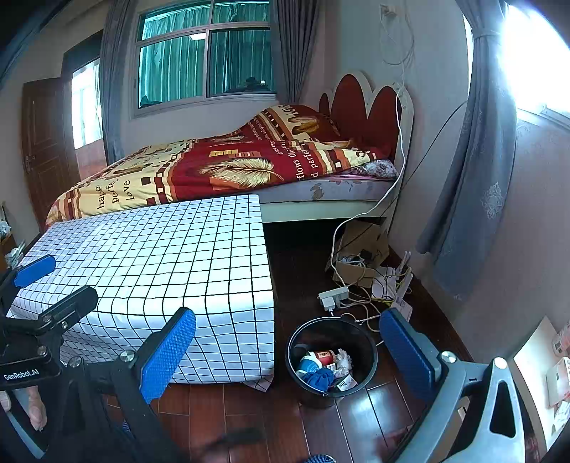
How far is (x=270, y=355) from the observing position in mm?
490

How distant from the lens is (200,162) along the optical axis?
35.43 inches

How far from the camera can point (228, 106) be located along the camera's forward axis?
72.30 inches

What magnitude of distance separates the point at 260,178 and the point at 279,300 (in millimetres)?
533

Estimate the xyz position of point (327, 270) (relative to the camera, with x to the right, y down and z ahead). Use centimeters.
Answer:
(21.0, 12.4, 109.9)

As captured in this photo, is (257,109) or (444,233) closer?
(444,233)

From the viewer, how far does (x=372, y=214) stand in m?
1.08

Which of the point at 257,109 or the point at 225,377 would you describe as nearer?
the point at 225,377

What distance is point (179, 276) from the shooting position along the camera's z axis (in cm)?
43.9

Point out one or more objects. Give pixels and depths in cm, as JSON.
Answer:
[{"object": "black bin", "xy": [367, 342], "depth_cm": 53.3}, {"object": "trash", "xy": [322, 367], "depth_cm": 59.6}]

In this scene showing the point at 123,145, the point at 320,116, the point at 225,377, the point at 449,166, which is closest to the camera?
the point at 225,377

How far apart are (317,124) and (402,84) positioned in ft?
2.60

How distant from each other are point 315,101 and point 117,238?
7.203ft

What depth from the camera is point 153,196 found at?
774mm

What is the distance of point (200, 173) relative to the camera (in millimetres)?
819

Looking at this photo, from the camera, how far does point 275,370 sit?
68.4cm

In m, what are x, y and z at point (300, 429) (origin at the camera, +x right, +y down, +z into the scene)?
(0.044, 0.568, 0.501)

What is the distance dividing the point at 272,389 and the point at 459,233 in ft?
2.59
